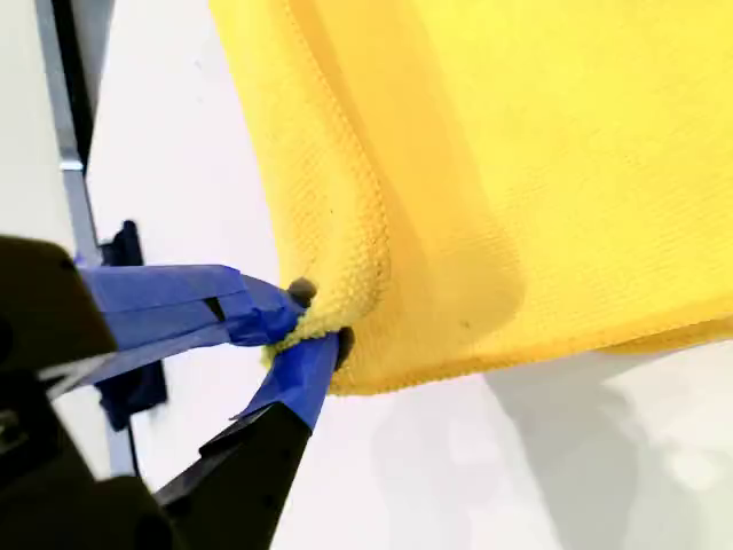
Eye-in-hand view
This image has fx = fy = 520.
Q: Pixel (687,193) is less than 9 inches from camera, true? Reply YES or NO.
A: YES
